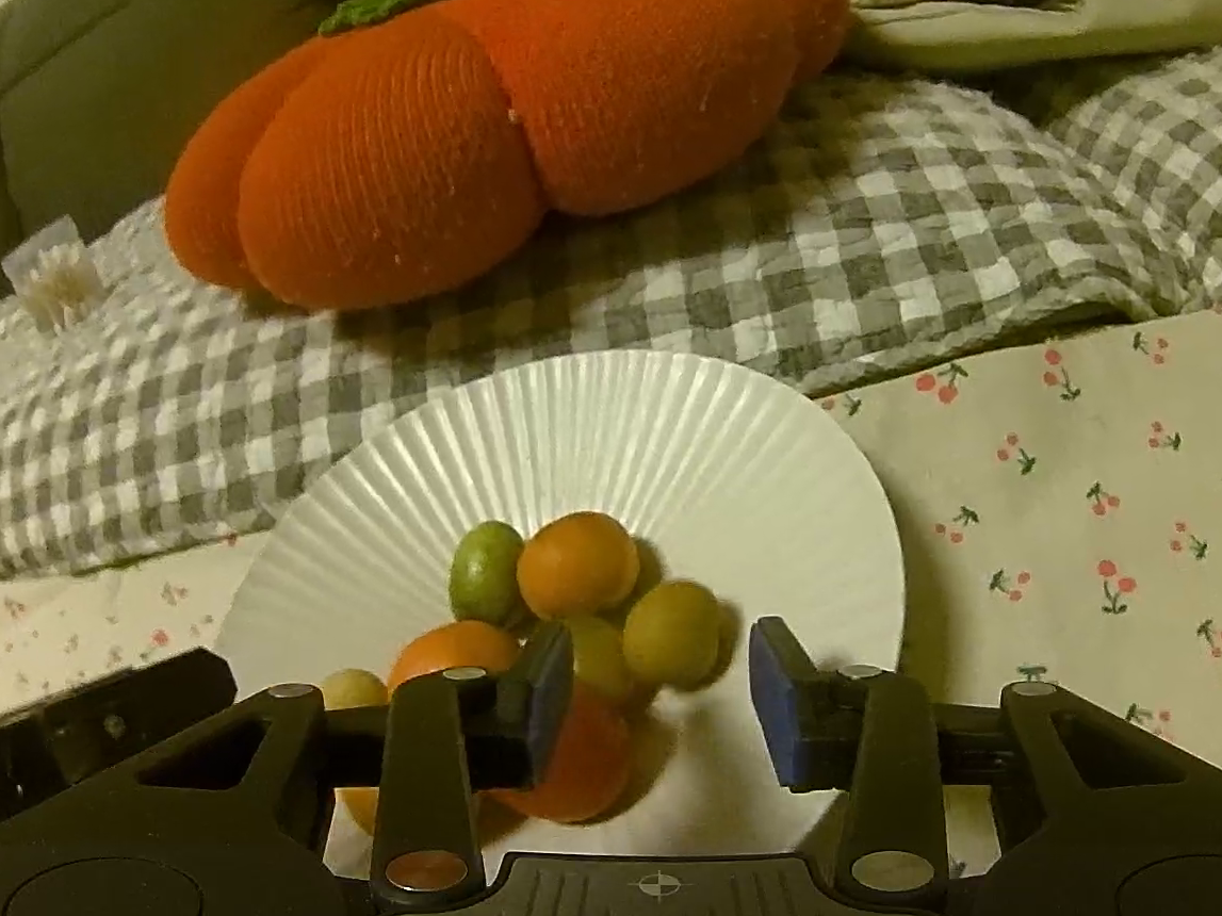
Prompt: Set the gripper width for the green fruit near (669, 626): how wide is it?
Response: The span of the green fruit near (669, 626) from edge to edge is 25 mm.

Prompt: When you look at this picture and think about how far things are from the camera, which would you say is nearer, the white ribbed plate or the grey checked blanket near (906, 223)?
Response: When the white ribbed plate and the grey checked blanket near (906, 223) are compared by distance to the camera, the closer is the white ribbed plate.

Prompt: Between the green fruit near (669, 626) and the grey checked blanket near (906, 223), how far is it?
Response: The grey checked blanket near (906, 223) and the green fruit near (669, 626) are 187 mm apart.

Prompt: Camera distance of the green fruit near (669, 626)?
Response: Relative to the camera, the green fruit near (669, 626) sits at a depth of 201 mm.

